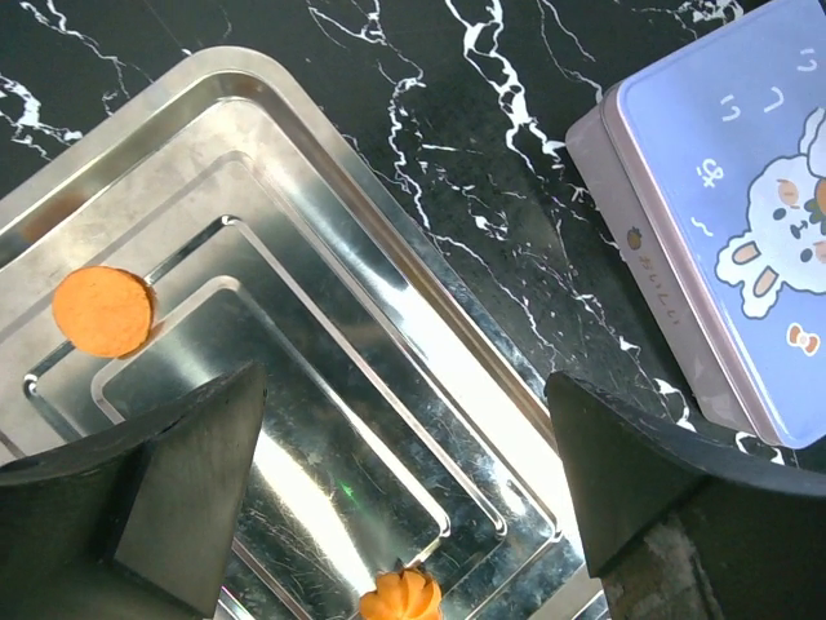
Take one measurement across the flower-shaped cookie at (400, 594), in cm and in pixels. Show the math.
Real size ≈ 3.9 cm
Opposite edges: (364, 594), (440, 594)
Size in the image = 440 - 364 = 76 px
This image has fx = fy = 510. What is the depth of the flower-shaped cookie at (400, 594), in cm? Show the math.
Depth = focal length × real size / size in the image = 510 × 3.9 / 76 = 26.2 cm
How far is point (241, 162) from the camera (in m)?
0.250
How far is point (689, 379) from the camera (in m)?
0.276
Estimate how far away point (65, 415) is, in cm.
24.1
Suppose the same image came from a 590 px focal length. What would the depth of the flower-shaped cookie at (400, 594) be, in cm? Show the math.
Depth = focal length × real size / size in the image = 590 × 3.9 / 76 = 30.3 cm
